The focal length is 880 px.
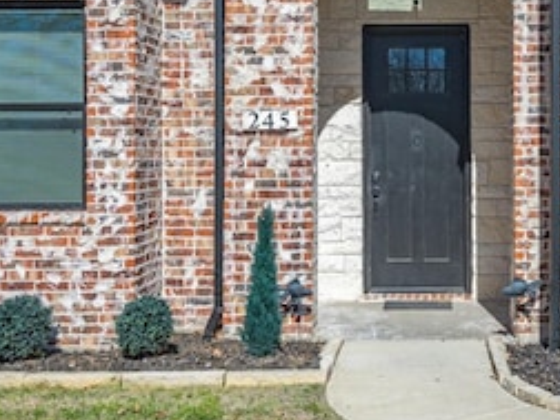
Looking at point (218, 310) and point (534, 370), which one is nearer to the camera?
point (534, 370)

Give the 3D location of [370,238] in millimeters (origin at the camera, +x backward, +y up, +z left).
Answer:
(-8760, -287, -900)

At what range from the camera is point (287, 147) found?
726 centimetres

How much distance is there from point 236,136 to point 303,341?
5.75ft

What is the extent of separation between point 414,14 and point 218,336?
352 centimetres

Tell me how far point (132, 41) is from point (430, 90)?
117 inches

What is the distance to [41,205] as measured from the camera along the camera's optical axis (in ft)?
24.2

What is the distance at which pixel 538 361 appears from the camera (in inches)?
250

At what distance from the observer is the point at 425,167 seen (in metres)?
8.59

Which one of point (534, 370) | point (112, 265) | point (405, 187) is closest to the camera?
point (534, 370)

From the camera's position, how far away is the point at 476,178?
837cm

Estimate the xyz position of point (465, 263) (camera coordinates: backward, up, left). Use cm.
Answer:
(-858, -53, -183)

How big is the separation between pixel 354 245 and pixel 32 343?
3.12m

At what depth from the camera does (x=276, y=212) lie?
7.33 metres

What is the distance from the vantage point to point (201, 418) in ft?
18.6

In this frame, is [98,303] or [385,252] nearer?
[98,303]

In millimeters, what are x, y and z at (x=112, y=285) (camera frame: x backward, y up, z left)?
(-7262, -573, 1282)

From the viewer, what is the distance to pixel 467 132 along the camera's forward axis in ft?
27.8

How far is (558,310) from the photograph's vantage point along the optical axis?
258 inches

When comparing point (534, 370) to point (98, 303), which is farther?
point (98, 303)

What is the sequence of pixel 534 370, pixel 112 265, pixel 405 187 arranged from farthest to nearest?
pixel 405 187 → pixel 112 265 → pixel 534 370

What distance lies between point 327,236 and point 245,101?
2.01m

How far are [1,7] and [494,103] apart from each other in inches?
174
